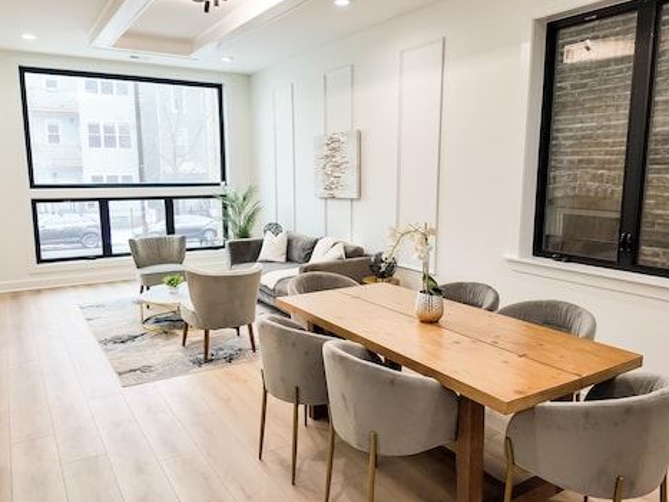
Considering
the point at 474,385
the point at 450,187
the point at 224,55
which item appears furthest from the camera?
the point at 224,55

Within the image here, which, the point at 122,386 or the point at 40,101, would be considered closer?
the point at 122,386

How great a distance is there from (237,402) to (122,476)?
0.96 meters

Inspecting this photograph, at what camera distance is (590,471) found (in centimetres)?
180

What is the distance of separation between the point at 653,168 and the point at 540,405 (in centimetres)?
216

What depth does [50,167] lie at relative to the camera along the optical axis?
6.96 meters

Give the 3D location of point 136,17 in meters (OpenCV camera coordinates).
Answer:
(-1.84, -2.16, 4.87)

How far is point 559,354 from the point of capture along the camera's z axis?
2.22 meters

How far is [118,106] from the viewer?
732 cm

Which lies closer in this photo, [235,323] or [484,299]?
[484,299]

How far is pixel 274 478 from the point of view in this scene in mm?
2644

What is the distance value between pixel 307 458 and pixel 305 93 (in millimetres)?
4748

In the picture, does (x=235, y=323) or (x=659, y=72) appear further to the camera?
(x=235, y=323)

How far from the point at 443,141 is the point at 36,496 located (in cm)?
372

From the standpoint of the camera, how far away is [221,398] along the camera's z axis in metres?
3.58

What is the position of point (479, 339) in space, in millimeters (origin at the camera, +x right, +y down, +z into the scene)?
(668, 407, 2411)

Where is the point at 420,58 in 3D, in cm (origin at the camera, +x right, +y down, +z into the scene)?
(76, -171, 464)

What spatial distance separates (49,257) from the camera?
7051 millimetres

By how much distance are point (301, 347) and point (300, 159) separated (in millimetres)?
4635

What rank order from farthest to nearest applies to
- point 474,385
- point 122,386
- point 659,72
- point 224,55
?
point 224,55
point 122,386
point 659,72
point 474,385

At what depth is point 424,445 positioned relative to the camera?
2.08m

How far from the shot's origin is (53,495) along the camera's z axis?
251 cm

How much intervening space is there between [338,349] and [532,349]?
33.4 inches
